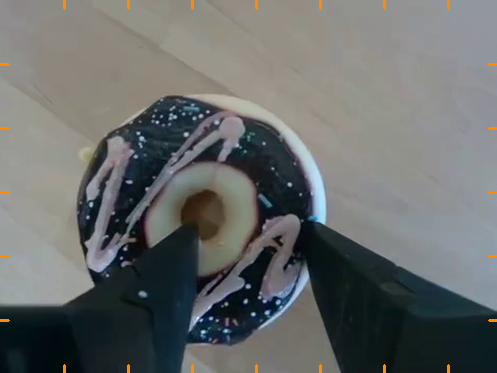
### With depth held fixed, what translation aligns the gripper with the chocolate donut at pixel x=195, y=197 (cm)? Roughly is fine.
left by 2, up by 2

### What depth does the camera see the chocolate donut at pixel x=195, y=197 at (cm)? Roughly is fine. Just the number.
11

